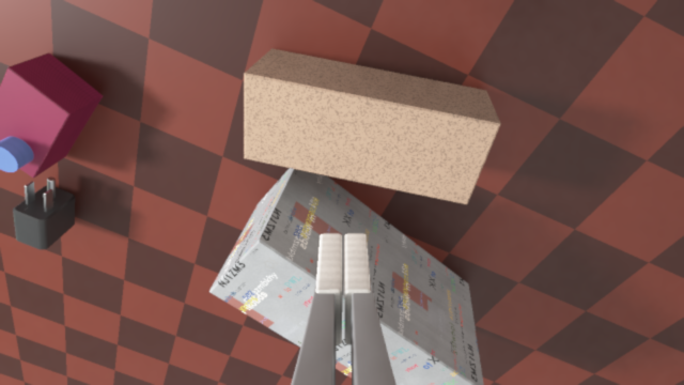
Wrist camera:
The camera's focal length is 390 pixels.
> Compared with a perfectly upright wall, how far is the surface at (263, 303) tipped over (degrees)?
90
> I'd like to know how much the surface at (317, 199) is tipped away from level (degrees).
90
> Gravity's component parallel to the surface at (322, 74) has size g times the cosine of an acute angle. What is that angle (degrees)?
0
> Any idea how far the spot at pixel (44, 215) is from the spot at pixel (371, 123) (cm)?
23.8
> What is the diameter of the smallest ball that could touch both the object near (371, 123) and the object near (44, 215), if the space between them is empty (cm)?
15.8
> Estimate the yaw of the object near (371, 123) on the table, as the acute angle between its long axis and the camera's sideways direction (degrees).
8
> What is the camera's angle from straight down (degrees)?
35
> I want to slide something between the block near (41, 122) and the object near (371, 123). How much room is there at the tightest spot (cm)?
10.4
